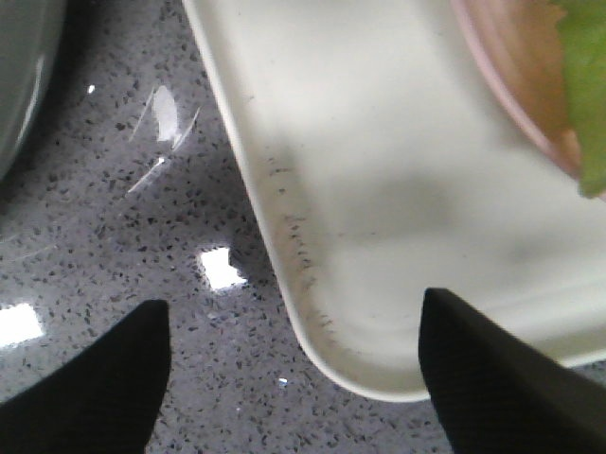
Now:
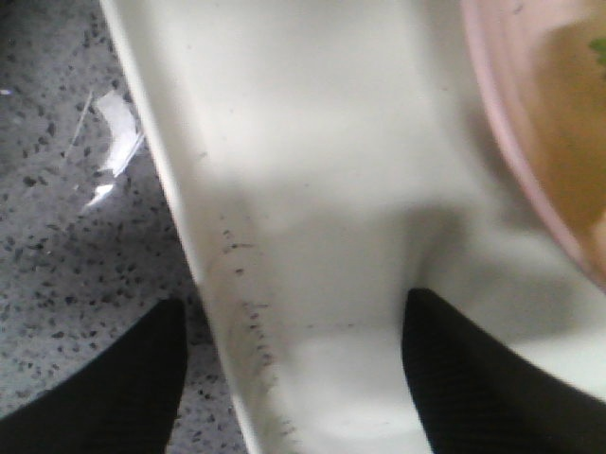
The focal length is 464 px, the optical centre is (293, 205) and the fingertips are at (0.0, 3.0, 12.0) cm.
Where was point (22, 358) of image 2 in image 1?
[114, 269]
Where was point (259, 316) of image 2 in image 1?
[298, 227]
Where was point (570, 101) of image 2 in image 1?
[541, 36]
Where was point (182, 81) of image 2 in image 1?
[235, 40]
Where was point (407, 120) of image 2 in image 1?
[412, 62]
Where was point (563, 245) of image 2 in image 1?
[539, 147]
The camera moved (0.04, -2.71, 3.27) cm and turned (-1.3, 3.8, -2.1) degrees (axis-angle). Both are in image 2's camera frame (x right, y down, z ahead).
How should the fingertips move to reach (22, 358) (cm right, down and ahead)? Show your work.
In image 1: (114, 269)
Lens distortion: small
Corrected for the turn = (114, 269) rotated by (1.3, -3.8, 2.1) degrees = (76, 253)
Disparity in y = 253 - 358 = -105 px
Pixels from centre = 253 - 205 = 48 px
Depth = (focal length × move down - pixels from centre × move ahead) / disparity = (464 × (-2.71) - 48 × 3.27) / (-105) = (-1257.44 - 156.96) / (-105) = -1414.4 / (-105) = 13.5 cm
Right of the camera = (x - centre x) × depth / focal length = (22 - 293) × 13.5 / 464 = -7.9 cm
Down from the camera = (y - centre y) × depth / focal length = (358 - 205) × 13.5 / 464 = 4.5 cm
Offset = (right, down, depth) - fingertips = (-7.9, 4.5, 13.5) - (0.0, 3.0, 12.0) = (-7.9, 1.5, 1.5) cm
Between the fingers? no
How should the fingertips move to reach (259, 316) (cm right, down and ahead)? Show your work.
In image 1: (298, 227)
Lens distortion: small
Corrected for the turn = (298, 227) rotated by (1.3, -3.8, 2.1) degrees = (267, 216)
Disparity in y = 216 - 316 = -100 px
Pixels from centre = 216 - 205 = 11 px
Depth = (focal length × move down - pixels from centre × move ahead) / disparity = (464 × (-2.71) - 11 × 3.27) / (-100) = (-1257.44 - 35.97) / (-100) = -1293.41 / (-100) = 12.9 cm
Right of the camera = (x - centre x) × depth / focal length = (259 - 293) × 12.9 / 464 = -0.9 cm
Down from the camera = (y - centre y) × depth / focal length = (316 - 205) × 12.9 / 464 = 3.1 cm
Offset = (right, down, depth) - fingertips = (-0.9, 3.1, 12.9) - (0.0, 3.0, 12.0) = (-0.9, 0.1, 0.9) cm
Between the fingers? maybe
